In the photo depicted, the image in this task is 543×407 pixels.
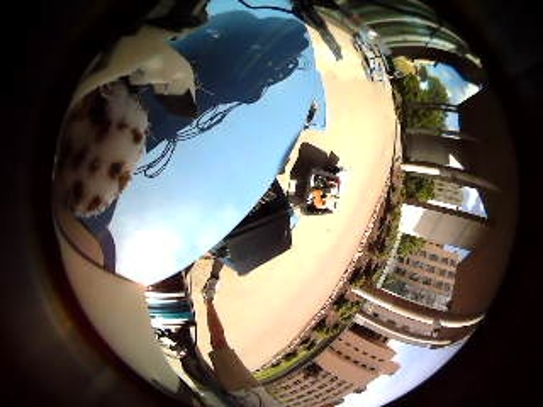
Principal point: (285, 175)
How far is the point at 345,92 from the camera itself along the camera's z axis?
5.810 ft

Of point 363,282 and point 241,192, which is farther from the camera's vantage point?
point 363,282

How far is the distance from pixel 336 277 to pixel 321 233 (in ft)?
7.197

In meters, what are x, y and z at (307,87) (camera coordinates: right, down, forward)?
(0.059, -0.251, 0.265)

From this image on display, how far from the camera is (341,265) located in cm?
286.0

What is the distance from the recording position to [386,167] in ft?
13.674

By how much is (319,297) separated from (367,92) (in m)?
5.426

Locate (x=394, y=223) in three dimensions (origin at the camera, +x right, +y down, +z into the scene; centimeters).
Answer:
(487.8, 157.8, 441.5)

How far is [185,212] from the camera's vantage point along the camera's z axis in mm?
163

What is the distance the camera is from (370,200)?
11.060 ft

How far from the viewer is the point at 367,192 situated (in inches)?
118.06

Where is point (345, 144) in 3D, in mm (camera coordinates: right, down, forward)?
(995, -692, 1910)

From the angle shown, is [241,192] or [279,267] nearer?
[241,192]

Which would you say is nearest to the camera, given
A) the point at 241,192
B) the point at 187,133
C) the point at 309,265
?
the point at 187,133

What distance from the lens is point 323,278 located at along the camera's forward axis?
7.634 ft

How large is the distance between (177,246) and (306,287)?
8.451 feet

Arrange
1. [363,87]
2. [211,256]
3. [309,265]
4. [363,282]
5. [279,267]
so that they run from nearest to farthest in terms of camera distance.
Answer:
[211,256], [279,267], [309,265], [363,87], [363,282]

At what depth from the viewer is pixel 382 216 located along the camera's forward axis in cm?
446.2

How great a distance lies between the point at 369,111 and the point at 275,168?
3645 millimetres

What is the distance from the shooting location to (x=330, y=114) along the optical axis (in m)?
1.563

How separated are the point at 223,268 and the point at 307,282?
1.678m

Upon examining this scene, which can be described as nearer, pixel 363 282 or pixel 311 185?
pixel 311 185

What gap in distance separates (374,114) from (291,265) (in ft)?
13.467
